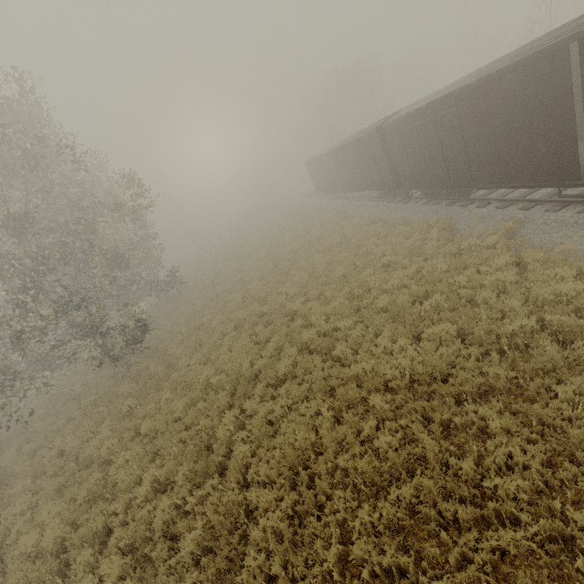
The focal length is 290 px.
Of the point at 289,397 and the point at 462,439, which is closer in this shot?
the point at 462,439

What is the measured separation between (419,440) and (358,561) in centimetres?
227

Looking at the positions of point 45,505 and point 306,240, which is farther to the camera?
point 306,240

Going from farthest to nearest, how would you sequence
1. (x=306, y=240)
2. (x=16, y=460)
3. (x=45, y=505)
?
(x=306, y=240)
(x=16, y=460)
(x=45, y=505)

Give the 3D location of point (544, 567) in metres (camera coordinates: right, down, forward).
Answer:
(3.31, 3.61, 3.83)

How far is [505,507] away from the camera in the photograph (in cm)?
437

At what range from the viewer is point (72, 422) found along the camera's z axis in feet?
45.7

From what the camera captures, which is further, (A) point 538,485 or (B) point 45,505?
(B) point 45,505

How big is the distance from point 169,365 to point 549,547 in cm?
1433

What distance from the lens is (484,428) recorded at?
18.2 feet

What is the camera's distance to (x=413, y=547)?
14.4ft

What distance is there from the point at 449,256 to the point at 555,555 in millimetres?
8693

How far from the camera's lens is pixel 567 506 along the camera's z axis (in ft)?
13.3

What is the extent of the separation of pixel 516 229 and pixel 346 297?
6.37m

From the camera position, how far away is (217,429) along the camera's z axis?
888 centimetres

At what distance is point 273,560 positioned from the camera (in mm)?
5184

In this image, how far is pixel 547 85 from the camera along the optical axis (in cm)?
770

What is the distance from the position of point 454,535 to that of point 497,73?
11.5 m

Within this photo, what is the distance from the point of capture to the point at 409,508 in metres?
5.06

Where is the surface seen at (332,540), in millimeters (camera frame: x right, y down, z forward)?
(657, 4022, 4723)

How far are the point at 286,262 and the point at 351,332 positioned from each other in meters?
12.2

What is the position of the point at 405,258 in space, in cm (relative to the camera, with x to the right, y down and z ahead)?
(496, -145, 1275)

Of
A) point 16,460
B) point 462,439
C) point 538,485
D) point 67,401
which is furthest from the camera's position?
point 67,401
